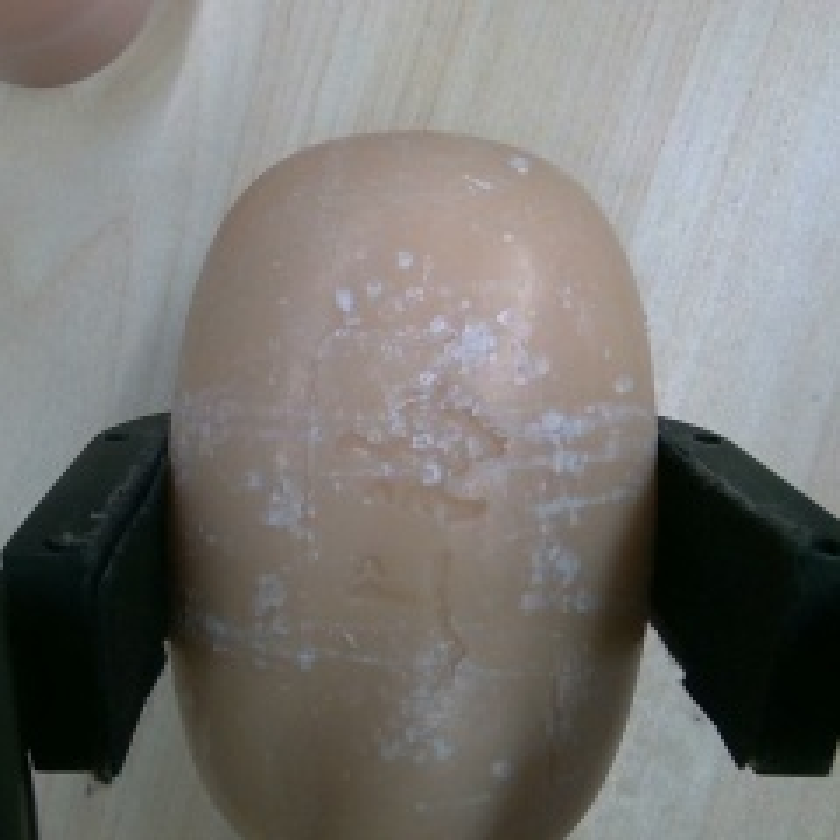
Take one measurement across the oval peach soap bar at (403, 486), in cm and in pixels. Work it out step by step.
Real span ≈ 5.2 cm
Edges: (173, 486), (652, 486)
Span in pixels = 652 - 173 = 479 px
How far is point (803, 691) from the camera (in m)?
0.07
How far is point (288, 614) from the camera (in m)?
0.07
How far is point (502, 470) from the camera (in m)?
0.07
